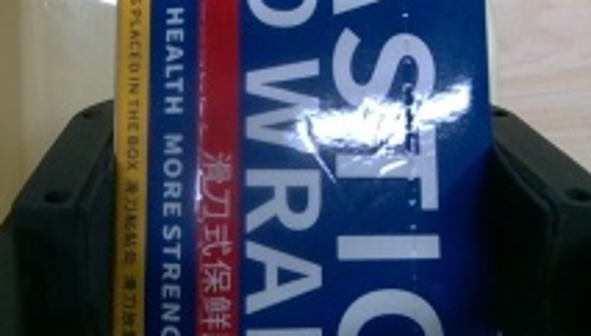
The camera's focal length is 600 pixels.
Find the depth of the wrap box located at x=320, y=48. 8.9 cm.
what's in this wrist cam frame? A close-up of a mostly blue box with large white lettering, plus red and yellow stripes, sits between two black gripper fingers.
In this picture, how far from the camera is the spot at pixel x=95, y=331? 7.8 cm.
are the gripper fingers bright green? No, the gripper fingers are black.
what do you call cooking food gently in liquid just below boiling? Simmering
